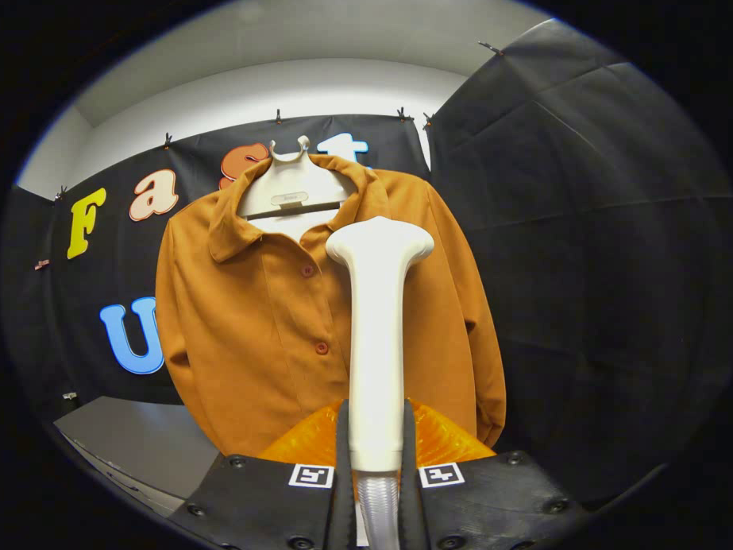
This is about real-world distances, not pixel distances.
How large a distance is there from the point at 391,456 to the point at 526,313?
26.58 inches

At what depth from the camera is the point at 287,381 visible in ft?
0.896

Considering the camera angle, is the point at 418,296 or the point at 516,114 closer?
the point at 418,296

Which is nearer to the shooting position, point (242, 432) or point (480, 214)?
point (242, 432)

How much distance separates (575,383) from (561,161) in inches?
24.13

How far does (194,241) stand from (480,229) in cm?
81.5

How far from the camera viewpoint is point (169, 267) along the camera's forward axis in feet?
0.919

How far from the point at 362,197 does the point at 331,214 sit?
0.152 ft

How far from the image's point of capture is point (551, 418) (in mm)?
458

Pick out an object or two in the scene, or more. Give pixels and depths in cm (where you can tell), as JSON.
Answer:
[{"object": "pale hanger", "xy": [293, 191]}, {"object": "garment steamer", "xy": [376, 326], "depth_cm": 14.0}, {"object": "grey tabletop", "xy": [134, 445]}, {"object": "orange shirt", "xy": [277, 310], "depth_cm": 29.0}]

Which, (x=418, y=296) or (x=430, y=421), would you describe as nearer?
(x=430, y=421)

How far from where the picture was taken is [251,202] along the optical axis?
0.319m

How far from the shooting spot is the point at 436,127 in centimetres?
100.4

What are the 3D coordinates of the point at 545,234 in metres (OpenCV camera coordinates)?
(0.447, -0.125, 0.534)

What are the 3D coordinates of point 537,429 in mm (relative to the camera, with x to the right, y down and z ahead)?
(489, 504, 494)

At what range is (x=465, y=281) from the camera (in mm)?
343

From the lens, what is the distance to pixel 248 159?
855mm

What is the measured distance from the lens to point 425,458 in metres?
0.071
